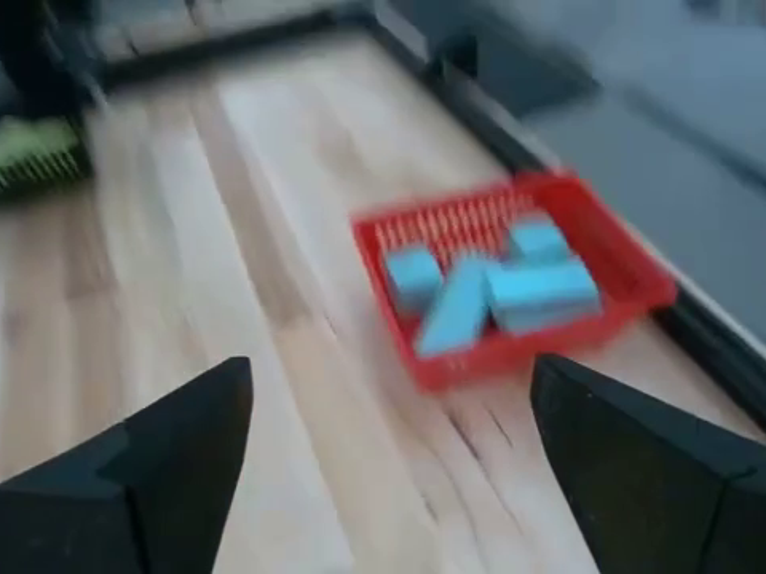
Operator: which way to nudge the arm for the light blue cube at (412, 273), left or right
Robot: Right.
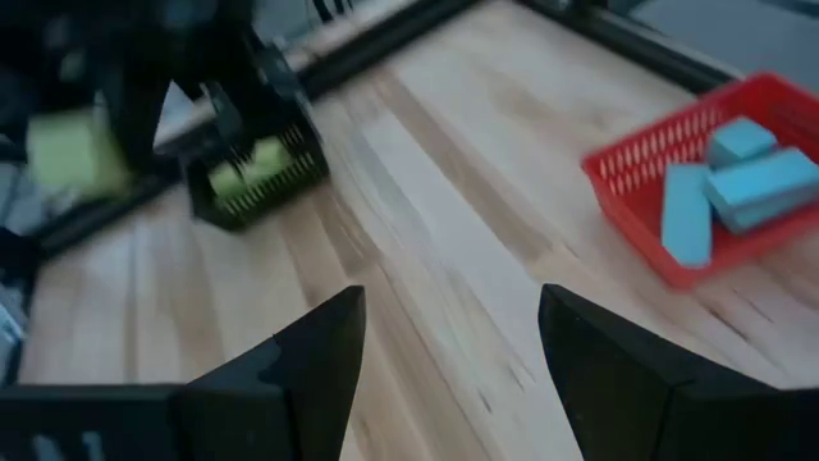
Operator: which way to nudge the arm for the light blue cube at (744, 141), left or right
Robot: Right.
